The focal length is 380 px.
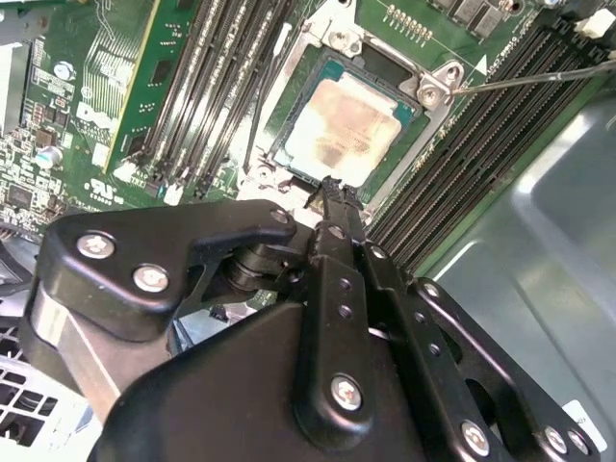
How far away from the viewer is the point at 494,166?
0.189 metres

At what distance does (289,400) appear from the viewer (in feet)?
0.207

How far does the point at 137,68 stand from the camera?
0.439 ft

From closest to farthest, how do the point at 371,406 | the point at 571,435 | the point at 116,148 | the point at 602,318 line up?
the point at 371,406
the point at 571,435
the point at 602,318
the point at 116,148

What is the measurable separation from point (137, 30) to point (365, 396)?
16.6cm

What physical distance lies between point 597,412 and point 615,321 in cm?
3.0

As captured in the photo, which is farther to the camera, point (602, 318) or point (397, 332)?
point (602, 318)

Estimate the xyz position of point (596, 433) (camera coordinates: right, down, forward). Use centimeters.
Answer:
(9.1, 6.4, 11.9)

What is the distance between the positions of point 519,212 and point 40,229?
25.6 cm

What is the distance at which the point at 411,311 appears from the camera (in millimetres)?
96

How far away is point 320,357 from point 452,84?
5.78 inches

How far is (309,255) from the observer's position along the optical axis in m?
0.109

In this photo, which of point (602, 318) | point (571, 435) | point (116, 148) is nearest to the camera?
point (571, 435)

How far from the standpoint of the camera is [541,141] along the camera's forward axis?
0.597 feet

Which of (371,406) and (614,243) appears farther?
(614,243)

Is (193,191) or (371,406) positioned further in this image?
(193,191)

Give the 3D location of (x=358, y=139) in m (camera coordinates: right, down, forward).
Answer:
(0.024, -0.041, 0.175)

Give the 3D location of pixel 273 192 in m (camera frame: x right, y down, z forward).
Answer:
(-0.016, -0.019, 0.190)

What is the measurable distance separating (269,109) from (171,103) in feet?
0.142

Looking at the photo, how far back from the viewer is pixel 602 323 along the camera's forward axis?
13.1 centimetres

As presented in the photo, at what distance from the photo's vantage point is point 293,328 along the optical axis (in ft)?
0.259

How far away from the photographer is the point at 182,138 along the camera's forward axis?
180 mm
